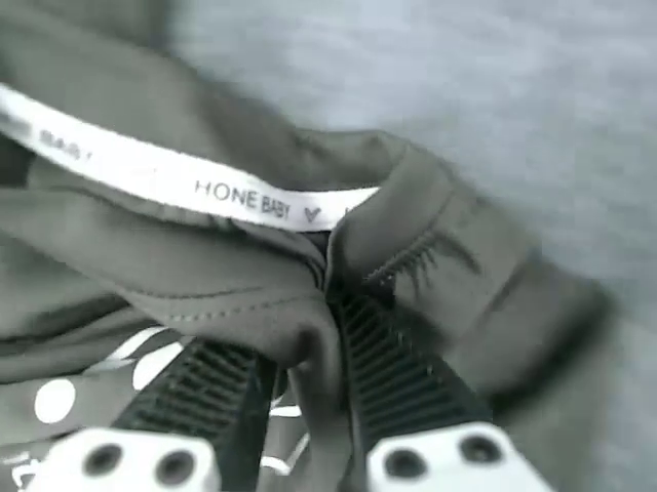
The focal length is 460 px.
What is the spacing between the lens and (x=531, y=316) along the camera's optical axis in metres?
0.128

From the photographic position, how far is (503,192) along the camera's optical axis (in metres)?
0.117

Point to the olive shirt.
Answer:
[204, 277]

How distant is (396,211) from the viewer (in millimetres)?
116

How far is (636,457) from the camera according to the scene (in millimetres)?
148

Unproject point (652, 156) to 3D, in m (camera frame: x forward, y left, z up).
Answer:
(0.110, -0.078, 0.020)

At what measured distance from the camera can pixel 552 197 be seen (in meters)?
0.116

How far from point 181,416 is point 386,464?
0.125 ft

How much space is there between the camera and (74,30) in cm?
10.7

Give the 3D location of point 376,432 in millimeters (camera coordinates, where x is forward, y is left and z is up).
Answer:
(82, -9, -34)

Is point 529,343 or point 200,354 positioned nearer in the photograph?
point 200,354

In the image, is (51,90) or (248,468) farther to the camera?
(51,90)

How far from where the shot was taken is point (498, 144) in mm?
112

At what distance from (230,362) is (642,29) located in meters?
0.114

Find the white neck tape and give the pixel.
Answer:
(185, 179)

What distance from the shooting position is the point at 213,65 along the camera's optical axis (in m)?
0.111

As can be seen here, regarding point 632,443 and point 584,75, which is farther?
point 632,443

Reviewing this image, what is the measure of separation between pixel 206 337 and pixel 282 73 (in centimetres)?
6.4

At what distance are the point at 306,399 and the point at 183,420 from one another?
46mm
